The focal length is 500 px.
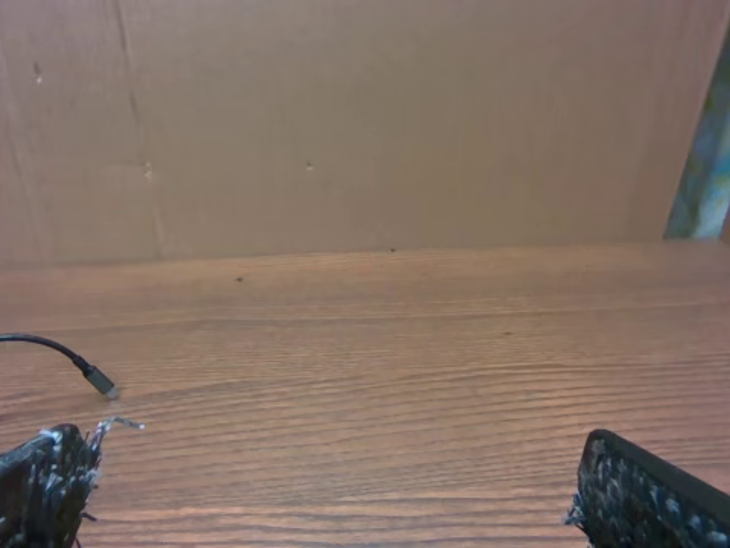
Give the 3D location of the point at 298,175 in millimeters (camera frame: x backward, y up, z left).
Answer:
(-596, 119, 81)

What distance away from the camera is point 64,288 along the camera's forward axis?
54.8 centimetres

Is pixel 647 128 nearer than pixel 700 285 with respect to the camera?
No

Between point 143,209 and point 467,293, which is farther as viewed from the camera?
point 143,209

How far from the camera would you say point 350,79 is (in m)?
0.556

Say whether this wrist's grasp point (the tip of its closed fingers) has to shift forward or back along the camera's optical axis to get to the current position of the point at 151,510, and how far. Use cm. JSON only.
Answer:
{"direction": "forward", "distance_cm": 19.6}

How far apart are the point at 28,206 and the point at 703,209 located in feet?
2.835

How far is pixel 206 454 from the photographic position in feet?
1.090

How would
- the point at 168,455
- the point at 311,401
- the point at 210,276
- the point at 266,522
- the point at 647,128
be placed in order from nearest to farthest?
1. the point at 266,522
2. the point at 168,455
3. the point at 311,401
4. the point at 210,276
5. the point at 647,128

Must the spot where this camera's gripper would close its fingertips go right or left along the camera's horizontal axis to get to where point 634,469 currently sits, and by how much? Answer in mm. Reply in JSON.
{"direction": "right", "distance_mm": 47}

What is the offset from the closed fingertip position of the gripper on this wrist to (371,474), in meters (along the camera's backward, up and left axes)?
(-0.225, -0.095, -0.009)

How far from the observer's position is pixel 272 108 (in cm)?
56.0

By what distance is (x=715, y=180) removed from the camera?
0.655 meters

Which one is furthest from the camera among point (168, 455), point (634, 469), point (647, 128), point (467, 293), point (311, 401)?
point (647, 128)

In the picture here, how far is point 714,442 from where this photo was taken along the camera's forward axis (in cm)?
35.0

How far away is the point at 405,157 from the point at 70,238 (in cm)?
42.8

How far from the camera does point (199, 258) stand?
0.624 meters

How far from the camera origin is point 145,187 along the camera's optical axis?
0.582 meters

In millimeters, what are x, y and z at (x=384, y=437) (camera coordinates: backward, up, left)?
(-348, -115, -13)

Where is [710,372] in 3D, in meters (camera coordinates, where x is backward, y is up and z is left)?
(-0.420, -0.081, -0.287)

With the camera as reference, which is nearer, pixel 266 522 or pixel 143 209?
pixel 266 522

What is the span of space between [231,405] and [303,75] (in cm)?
36.9

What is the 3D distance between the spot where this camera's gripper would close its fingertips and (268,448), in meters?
0.265

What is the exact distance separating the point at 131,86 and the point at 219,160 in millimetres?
123

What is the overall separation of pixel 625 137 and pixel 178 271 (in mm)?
571

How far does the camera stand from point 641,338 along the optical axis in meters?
0.464

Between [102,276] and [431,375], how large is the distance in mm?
413
